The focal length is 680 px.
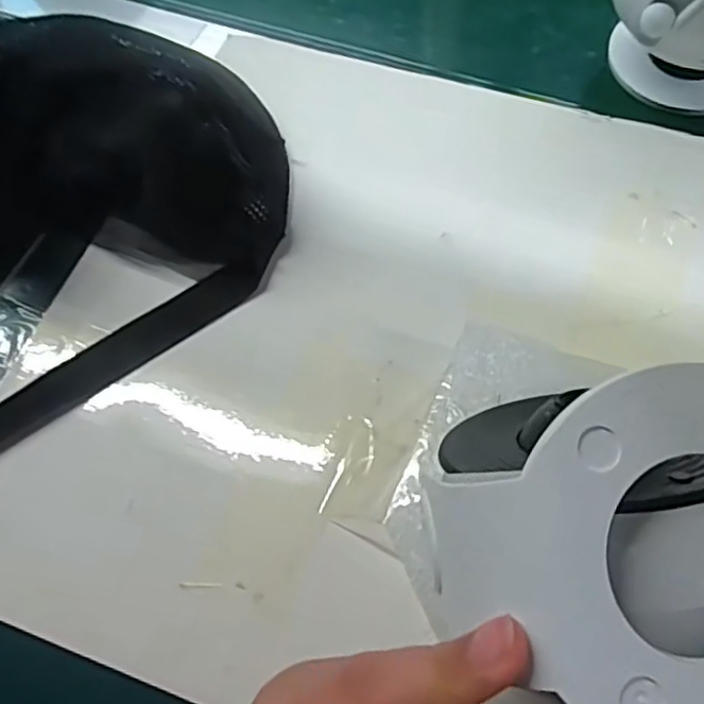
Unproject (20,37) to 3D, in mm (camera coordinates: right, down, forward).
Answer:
(-177, -172, 373)

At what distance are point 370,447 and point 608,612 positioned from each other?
163mm

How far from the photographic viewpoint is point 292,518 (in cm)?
30.6

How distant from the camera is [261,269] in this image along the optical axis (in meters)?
0.36

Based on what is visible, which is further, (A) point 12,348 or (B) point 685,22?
(A) point 12,348

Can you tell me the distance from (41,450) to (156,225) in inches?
4.72

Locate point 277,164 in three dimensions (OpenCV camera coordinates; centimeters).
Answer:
(-3.9, -10.5, 37.2)

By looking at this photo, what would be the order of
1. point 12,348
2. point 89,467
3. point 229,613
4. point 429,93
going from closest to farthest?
point 229,613 < point 89,467 < point 12,348 < point 429,93

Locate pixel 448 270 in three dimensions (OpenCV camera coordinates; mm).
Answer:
(52, -44, 348)

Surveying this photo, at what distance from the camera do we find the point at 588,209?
14.09 inches

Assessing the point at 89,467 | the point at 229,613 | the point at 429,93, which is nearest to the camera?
the point at 229,613

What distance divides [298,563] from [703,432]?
18.8 centimetres

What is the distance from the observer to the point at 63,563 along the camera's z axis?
315mm

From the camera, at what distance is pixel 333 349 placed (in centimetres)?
34.0

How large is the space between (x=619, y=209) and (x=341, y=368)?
6.86 inches

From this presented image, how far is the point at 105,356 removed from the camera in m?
0.35

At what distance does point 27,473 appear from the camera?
33.0cm

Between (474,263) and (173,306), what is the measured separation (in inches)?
6.19

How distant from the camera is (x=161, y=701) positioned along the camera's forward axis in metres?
0.29

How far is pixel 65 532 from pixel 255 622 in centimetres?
9.7

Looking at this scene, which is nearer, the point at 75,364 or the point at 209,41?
the point at 75,364

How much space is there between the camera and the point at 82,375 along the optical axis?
1.139ft

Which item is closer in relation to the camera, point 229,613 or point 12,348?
point 229,613
